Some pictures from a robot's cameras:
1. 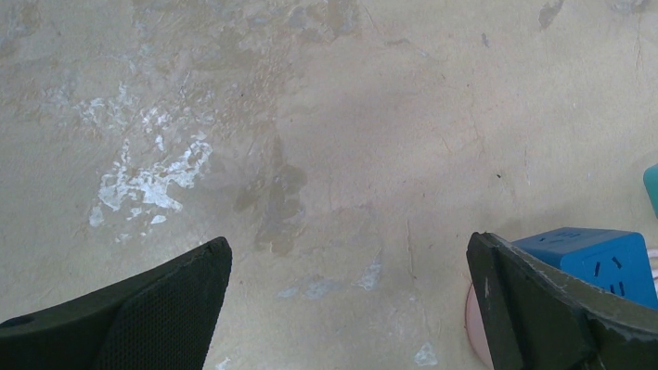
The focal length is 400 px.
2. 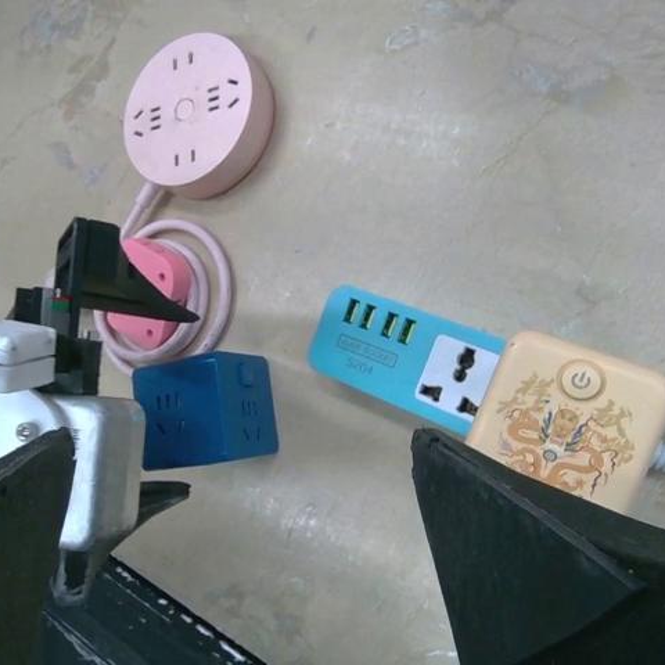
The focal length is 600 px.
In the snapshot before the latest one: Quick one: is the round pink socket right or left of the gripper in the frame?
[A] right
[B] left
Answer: A
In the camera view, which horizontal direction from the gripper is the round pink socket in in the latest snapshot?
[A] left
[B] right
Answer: A
